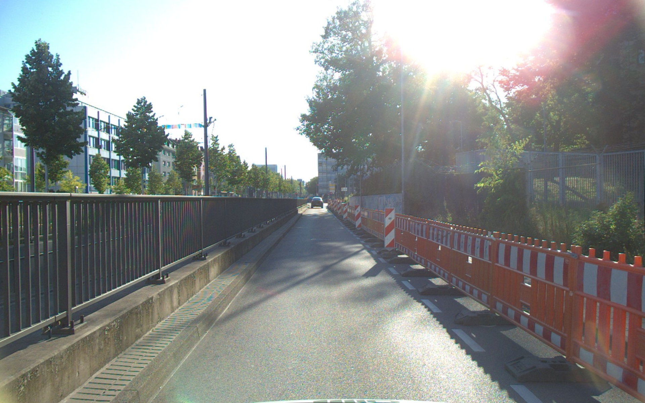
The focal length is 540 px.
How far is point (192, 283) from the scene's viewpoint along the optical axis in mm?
7429

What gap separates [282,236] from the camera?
20.8 meters

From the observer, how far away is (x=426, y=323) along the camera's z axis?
7.05 meters

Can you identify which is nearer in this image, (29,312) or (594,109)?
(29,312)

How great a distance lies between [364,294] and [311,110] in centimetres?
5565

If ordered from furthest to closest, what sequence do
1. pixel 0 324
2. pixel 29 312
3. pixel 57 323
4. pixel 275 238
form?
pixel 275 238 → pixel 57 323 → pixel 29 312 → pixel 0 324

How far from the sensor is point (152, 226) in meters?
6.26

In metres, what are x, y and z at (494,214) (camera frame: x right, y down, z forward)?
(5.16, 0.46, 16.81)

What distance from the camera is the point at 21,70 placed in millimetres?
17181

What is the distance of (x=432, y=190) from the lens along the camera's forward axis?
30.1 metres

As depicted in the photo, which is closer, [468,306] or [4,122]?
[468,306]

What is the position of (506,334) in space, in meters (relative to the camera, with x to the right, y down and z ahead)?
(2.09, 1.53, 6.35)

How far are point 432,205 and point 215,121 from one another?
21136mm

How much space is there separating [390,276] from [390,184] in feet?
120

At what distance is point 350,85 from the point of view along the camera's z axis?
169 ft

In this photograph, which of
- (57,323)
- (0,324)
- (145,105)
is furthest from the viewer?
(145,105)

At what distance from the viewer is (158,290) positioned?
19.8ft

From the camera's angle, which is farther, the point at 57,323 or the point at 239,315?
the point at 239,315

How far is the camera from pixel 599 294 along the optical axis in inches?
179

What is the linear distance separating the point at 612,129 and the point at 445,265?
37927 mm

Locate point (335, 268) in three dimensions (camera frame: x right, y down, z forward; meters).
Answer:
(0.17, 1.52, 12.25)

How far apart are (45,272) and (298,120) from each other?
62.8m

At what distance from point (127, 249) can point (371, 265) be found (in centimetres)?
817
